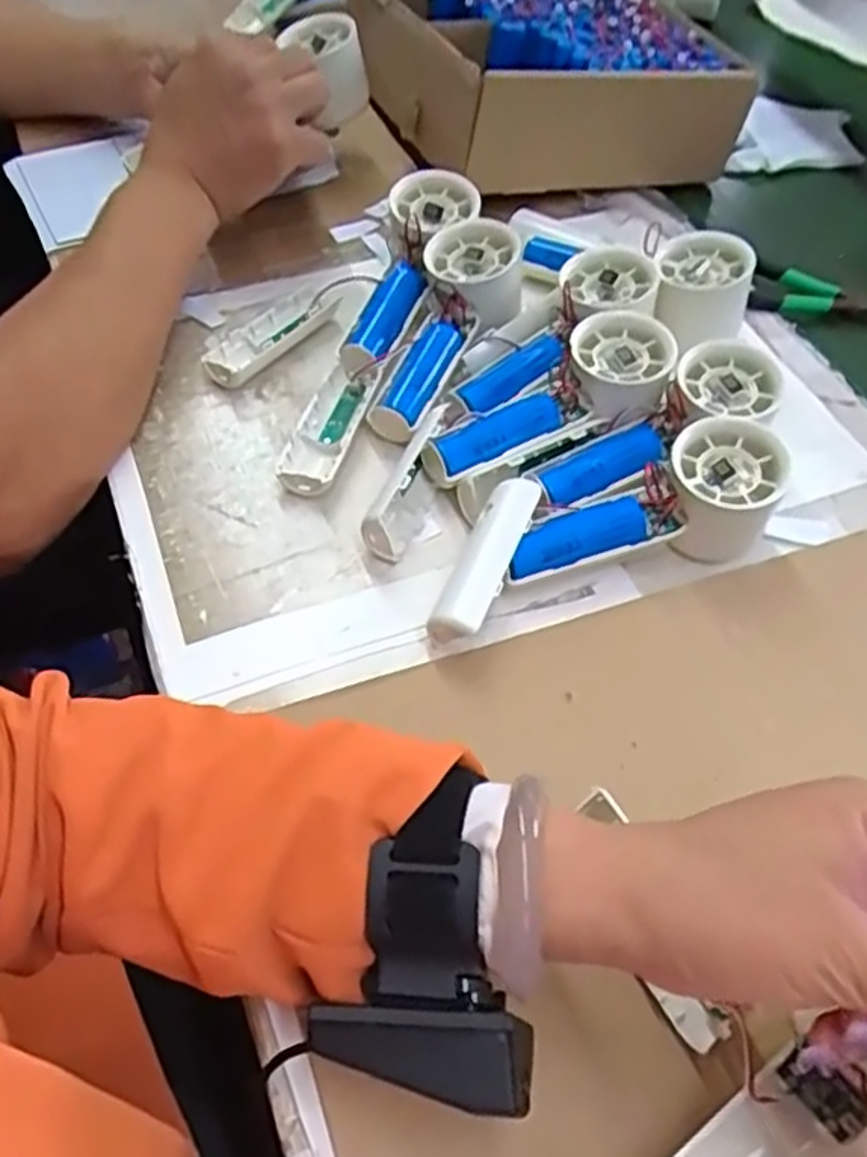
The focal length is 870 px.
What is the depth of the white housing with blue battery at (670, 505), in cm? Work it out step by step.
Endpoints: (510, 585), (764, 426)
True size ≈ 15.3 cm
Size in pixels = √((764 - 510)² + (585 - 426)²) = 300 px
Distance = focal length × true size / size in pixels = 870 × 15.3 / 300 = 44.4 cm
